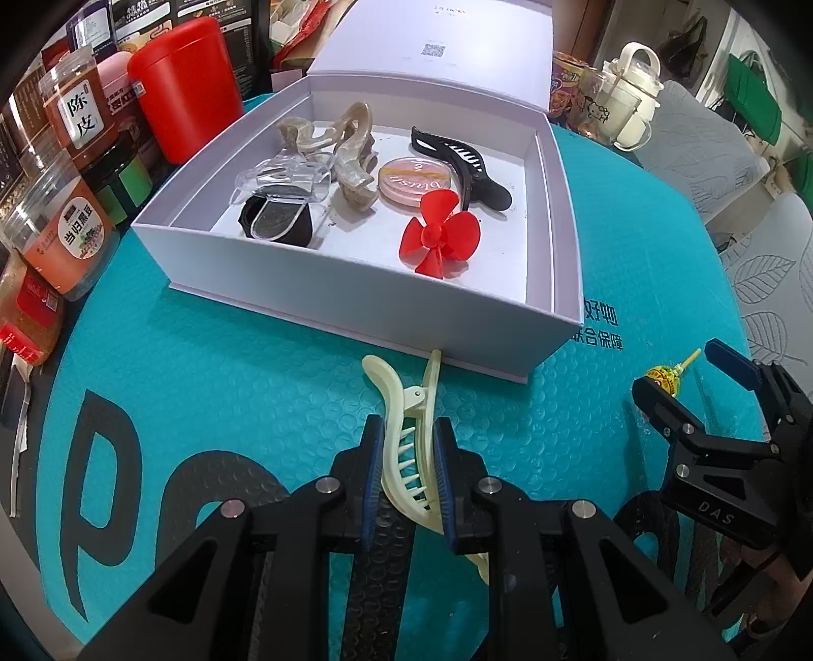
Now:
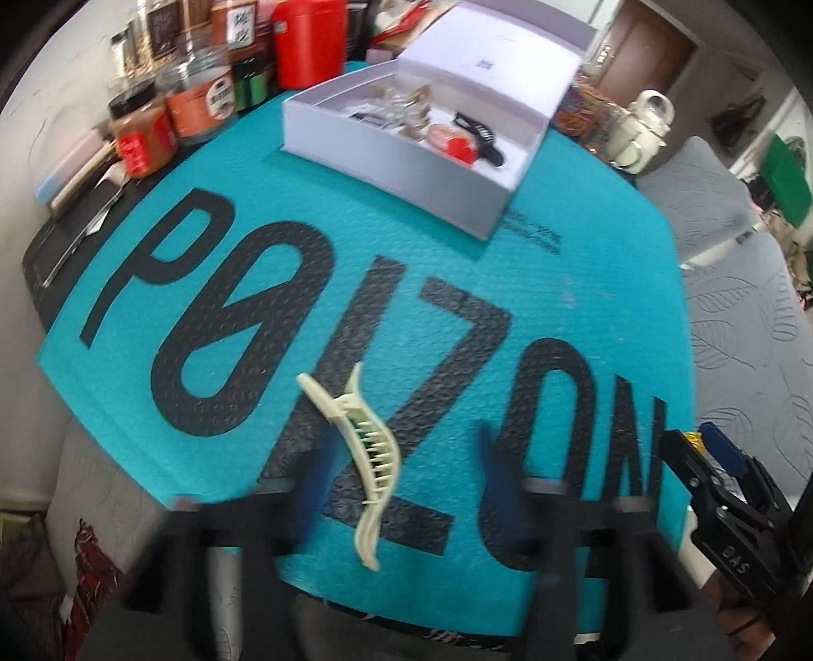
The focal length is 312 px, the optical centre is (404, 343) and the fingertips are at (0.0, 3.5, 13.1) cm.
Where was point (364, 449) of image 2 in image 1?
out of view
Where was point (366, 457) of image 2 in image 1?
out of view
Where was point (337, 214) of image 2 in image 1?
[272, 424]
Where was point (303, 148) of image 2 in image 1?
[193, 284]
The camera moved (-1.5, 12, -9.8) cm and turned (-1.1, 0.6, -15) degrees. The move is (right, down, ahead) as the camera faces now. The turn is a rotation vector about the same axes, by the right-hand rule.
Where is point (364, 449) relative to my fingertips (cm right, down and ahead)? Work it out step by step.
Same point in image 1: out of view, so can't triangulate
Estimated depth ≈ 15.9 cm
Right of the camera ≈ -2.1 cm
Down from the camera ≈ 5.6 cm
From the fingertips = (right, down, depth) - fingertips = (-2.1, 5.6, 15.9) - (0.0, 3.5, 13.1) = (-2.1, 2.1, 2.8) cm
If I closed now, would that point be between the fingertips? no
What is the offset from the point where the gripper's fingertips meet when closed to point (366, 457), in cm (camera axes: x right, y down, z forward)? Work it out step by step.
Same point in image 1: out of view, so can't triangulate
Estimated depth ≈ 15.8 cm
Right of the camera ≈ -2.0 cm
Down from the camera ≈ 6.0 cm
From the fingertips = (right, down, depth) - fingertips = (-2.0, 6.0, 15.8) - (0.0, 3.5, 13.1) = (-2.0, 2.5, 2.7) cm
If I closed now, would that point be between the fingertips? no
